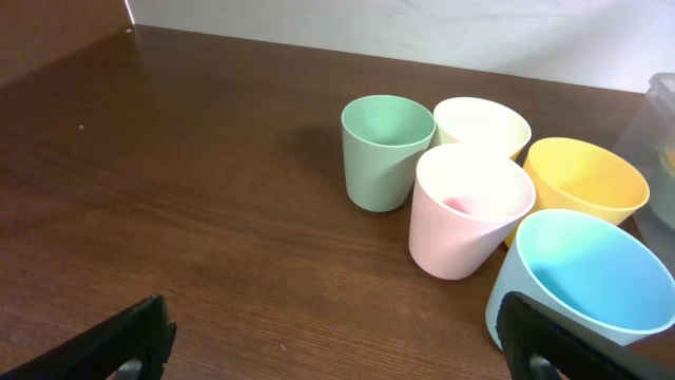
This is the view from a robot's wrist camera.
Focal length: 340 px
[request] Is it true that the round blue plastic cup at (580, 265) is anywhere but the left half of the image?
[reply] yes
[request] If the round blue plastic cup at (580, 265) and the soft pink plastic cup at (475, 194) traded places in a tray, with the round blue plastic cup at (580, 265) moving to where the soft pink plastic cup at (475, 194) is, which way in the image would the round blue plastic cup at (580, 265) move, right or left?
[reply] left
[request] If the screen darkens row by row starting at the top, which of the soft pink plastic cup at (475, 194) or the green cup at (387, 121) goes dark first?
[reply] the green cup
